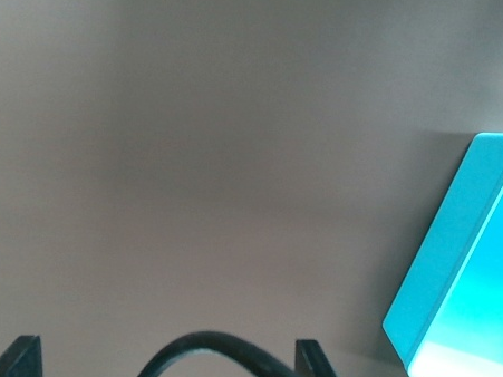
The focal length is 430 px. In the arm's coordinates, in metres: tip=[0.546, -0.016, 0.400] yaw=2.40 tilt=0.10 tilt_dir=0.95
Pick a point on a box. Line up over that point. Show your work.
Box: pixel (448, 268)
Going straight down, the gripper lands at: (171, 347)
Gap right in the picture ≈ 0.294 m
Gap up in the picture ≈ -0.098 m, after correcting for the viewing angle (in raw pixels, the point is above the landing spot)
Picture right, in the arm's axes = (cos(yaw), sin(yaw)) = (cos(2.40), sin(2.40)) = (-0.737, 0.675)
Picture up, in the arm's axes = (-sin(yaw), cos(yaw)) = (-0.675, -0.737)
Move = gap right × picture right + gap up × picture up = 0.294 × (-0.737, 0.675) + (-0.098) × (-0.675, -0.737) = (-0.151, 0.271) m
Target = tip + move = (0.546, -0.016) + (-0.151, 0.271) = (0.395, 0.255) m
Length of the move = √((-0.151)² + 0.271²) = 0.310 m
Lined up before the move (within 0.02 m)? 0.310 ≥ 0.02, so no
